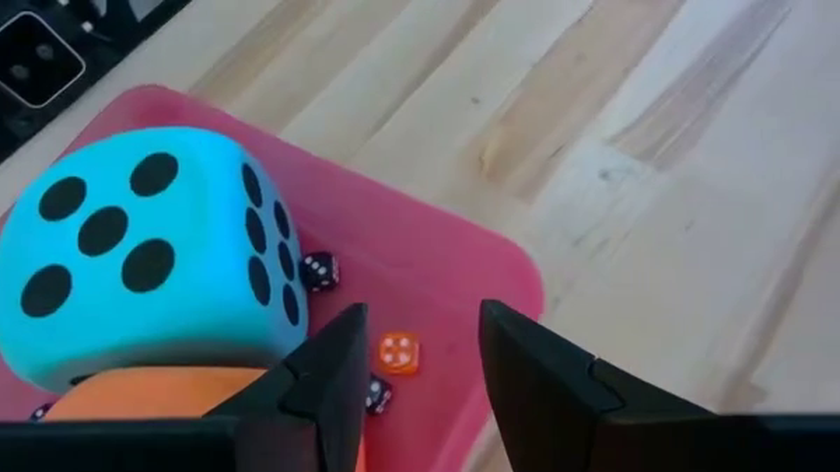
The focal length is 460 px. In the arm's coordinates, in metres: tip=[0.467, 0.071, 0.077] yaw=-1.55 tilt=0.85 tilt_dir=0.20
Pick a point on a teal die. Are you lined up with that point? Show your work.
Teal die: at (144, 272)
Spot straight below the gripper: (455, 390)
Error right in the image ≈ -0.083 m
Error up in the image ≈ 0.021 m
Image right, in the arm's axes = (cos(yaw), sin(yaw)) = (cos(-1.55), sin(-1.55)) = (0.021, -1.000)
Image up, in the arm's axes = (-sin(yaw), cos(yaw)) = (1.000, 0.021)
Move = error right * image right + error up * image up = -0.083 * (0.021, -1.000) + 0.021 * (1.000, 0.021) = (0.019, 0.083) m
Target = tip + move = (0.467, 0.071) + (0.019, 0.083) = (0.486, 0.154) m
Distance to move = sqrt(0.019^2 + 0.083^2) = 0.085 m
Lined up (within 0.02 m)? 0.085 >= 0.02, so no
